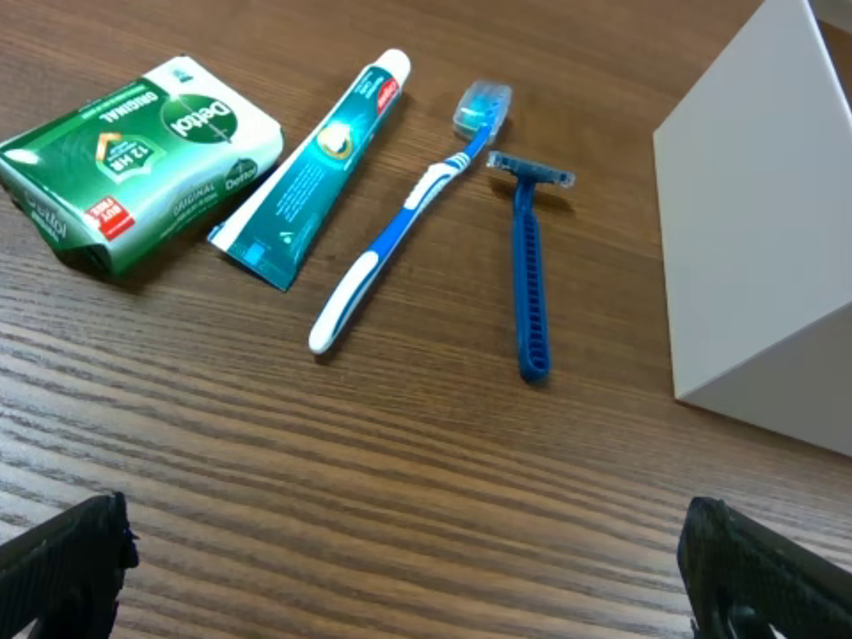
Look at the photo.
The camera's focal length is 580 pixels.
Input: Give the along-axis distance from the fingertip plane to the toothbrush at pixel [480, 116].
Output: 9.4 inches.
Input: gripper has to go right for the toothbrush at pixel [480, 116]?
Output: Yes.
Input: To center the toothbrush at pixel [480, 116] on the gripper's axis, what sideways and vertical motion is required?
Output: 1.4 inches right, 1.4 inches up.
